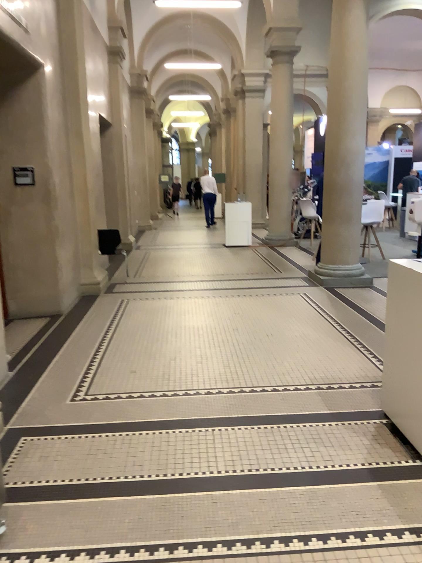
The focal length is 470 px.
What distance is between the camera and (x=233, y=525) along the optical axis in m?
2.02

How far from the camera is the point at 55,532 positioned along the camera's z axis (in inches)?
78.9

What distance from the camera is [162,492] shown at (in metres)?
2.25

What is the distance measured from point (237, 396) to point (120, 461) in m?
1.01

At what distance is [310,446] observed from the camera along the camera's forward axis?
8.54 feet

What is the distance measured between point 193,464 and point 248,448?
332 mm

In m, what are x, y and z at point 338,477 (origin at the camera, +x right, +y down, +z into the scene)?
(0.63, 1.00, 2.31)

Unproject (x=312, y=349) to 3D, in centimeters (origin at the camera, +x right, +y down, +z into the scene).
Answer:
(88, 64, 402)

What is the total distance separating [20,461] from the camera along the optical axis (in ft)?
8.22

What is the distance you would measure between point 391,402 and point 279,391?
0.77 m

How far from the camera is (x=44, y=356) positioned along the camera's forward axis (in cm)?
399

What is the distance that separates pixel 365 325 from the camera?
449 cm

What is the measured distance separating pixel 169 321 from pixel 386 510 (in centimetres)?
308

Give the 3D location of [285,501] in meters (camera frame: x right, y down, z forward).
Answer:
(0.35, 1.04, 2.16)

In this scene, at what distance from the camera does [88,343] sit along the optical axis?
4262 mm

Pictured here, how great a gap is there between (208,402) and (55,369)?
4.43 ft

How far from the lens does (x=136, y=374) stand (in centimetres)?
361
